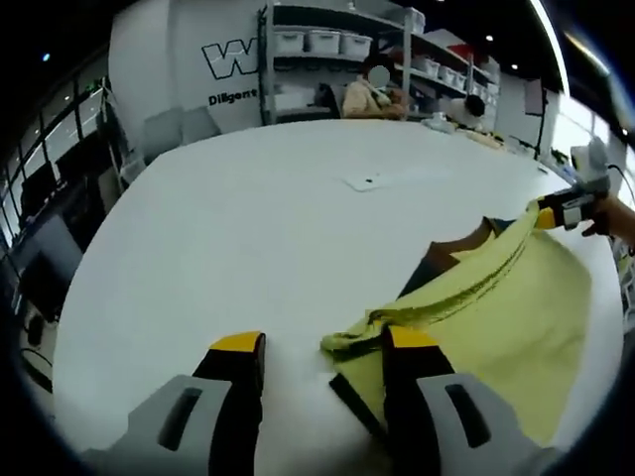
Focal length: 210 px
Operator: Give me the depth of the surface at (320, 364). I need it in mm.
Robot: 110
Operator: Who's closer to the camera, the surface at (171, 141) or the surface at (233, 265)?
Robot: surface at (233, 265)
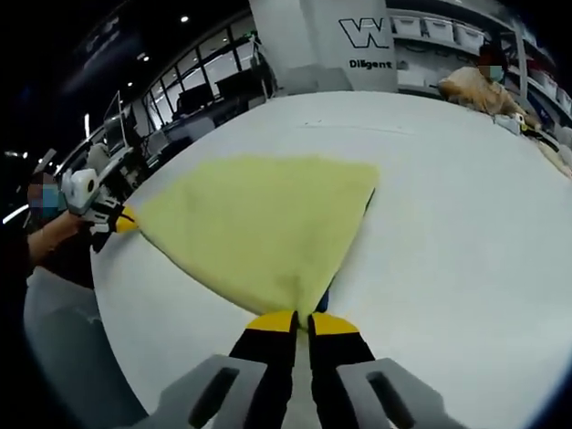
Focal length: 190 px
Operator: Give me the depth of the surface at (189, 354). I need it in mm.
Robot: 118
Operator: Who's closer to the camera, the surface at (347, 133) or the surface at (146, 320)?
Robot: surface at (146, 320)
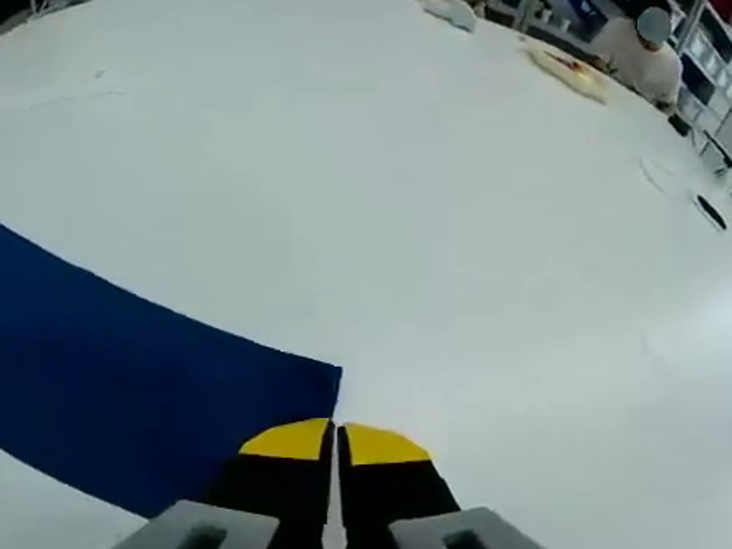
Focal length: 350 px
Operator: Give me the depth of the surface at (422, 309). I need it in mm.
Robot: 171
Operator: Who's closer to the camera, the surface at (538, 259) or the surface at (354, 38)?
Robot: surface at (538, 259)
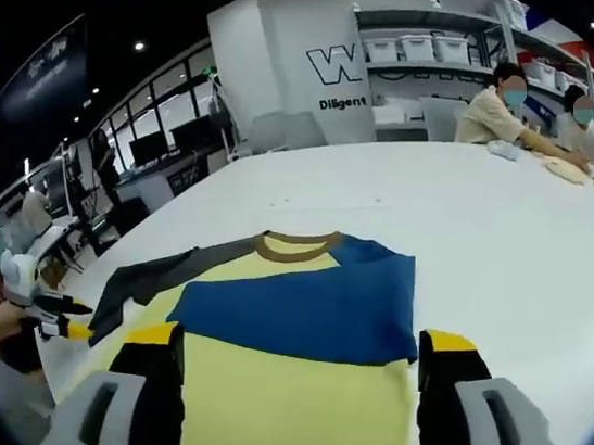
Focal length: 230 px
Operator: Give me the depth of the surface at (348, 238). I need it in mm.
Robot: 332
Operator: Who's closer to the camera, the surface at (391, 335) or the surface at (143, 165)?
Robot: surface at (391, 335)
